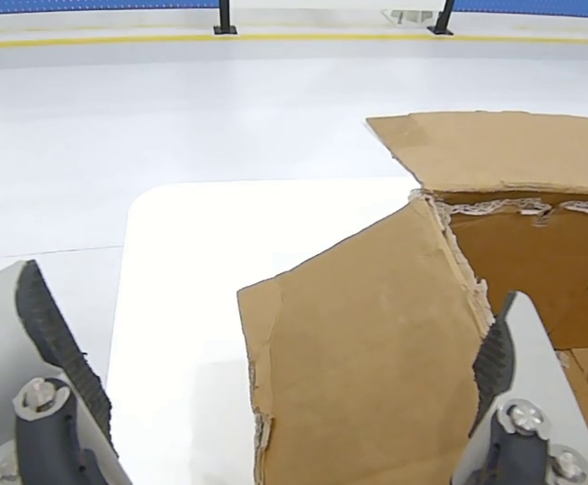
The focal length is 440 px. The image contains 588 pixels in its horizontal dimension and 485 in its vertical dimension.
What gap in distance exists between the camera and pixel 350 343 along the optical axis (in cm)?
19.4

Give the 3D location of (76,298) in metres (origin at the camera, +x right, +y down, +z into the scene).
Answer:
(-0.593, 0.150, 1.158)

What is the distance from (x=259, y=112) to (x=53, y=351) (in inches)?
76.56

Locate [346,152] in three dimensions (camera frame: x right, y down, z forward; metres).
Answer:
(0.209, -0.358, 1.782)

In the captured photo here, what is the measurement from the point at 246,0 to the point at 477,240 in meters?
2.696

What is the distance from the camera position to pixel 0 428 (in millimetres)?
84

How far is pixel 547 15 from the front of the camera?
302.6 cm

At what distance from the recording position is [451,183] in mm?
229

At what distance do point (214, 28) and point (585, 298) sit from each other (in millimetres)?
2690

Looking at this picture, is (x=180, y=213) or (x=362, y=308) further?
(x=180, y=213)

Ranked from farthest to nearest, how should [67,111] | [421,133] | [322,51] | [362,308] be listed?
[322,51] > [67,111] > [421,133] > [362,308]

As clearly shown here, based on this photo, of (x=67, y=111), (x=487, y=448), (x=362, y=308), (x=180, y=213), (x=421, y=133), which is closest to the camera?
(x=487, y=448)

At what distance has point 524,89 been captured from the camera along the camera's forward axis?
2.391m

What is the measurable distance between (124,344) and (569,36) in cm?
377.6

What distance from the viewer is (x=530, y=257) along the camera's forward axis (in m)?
0.279

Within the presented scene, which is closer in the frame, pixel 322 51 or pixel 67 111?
pixel 67 111

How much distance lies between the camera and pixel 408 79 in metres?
2.333

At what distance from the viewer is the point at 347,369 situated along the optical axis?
188mm

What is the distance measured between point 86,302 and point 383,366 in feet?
3.773

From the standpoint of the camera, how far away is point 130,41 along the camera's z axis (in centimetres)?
238.3

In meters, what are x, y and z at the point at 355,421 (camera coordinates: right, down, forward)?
(0.025, 0.072, 0.171)

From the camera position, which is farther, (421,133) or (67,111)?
(67,111)

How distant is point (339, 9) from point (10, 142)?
1.992m
